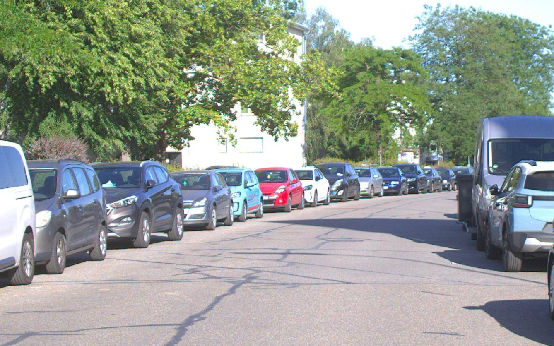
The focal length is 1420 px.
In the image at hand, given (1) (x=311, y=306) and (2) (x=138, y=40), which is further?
(2) (x=138, y=40)

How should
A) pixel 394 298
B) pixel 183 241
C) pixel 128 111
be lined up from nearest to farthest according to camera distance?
pixel 394 298 → pixel 183 241 → pixel 128 111

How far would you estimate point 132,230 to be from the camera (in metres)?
25.9

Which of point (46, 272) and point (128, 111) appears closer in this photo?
point (46, 272)

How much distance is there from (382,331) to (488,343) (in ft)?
3.58

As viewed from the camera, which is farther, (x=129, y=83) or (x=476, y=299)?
(x=129, y=83)

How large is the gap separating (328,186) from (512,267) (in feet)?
101

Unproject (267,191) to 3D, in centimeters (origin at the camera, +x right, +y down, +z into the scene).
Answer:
(-27, 51, 4070)

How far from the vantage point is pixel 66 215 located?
20.2m

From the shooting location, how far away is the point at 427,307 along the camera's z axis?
14.9 metres

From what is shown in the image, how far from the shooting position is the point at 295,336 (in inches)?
482

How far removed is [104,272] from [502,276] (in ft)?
18.4

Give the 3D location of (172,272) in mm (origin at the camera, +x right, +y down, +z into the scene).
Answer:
(-1460, 1371, 19732)

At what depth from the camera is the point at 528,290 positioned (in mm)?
17099

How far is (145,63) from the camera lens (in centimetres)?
5503

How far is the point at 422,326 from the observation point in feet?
43.2

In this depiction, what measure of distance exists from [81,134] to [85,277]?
3503 cm

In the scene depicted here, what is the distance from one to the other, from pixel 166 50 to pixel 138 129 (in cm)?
386

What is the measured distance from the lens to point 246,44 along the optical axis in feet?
211

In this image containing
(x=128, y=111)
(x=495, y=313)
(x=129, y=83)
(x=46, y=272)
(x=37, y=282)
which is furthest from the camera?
(x=128, y=111)

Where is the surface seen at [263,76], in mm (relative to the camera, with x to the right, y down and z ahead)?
(-627, -4462, 65873)

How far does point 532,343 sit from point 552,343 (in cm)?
17

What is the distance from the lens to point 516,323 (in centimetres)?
1357
